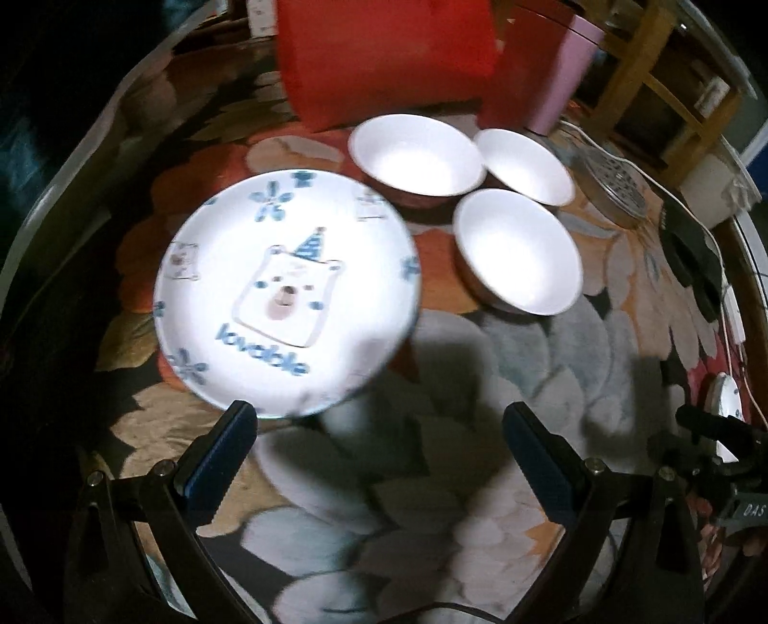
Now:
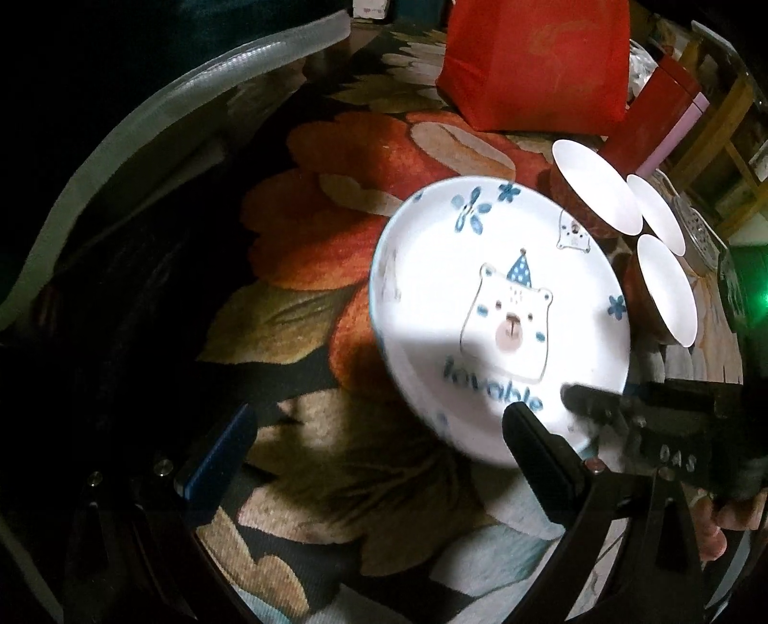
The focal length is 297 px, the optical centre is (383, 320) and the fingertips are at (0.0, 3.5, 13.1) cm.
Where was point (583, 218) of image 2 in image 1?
[384, 187]
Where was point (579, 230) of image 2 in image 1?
[375, 198]
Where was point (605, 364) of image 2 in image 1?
[382, 326]
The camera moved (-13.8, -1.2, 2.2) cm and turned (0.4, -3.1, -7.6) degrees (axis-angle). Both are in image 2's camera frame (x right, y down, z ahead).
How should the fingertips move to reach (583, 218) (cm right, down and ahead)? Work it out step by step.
Same point in image 1: (384, 187)
Lens distortion: too large to triangulate
Depth by eye: about 19.2 cm
Right of the camera: about 16.4 cm
Down from the camera: about -8.4 cm
Offset = (right, down, depth) - fingertips = (16.4, -8.4, 19.2) - (0.0, 3.5, 13.1) = (16.4, -11.9, 6.1) cm
If I closed now, would that point be between the fingertips? no
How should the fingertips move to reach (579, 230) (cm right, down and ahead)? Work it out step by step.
Same point in image 1: (375, 198)
Lens distortion: too large to triangulate
Depth by eye: about 18.6 cm
Right of the camera: about 15.3 cm
Down from the camera: about -7.0 cm
Offset = (right, down, depth) - fingertips = (15.3, -7.0, 18.6) - (0.0, 3.5, 13.1) = (15.3, -10.5, 5.5) cm
If I closed now, would that point be between the fingertips? no
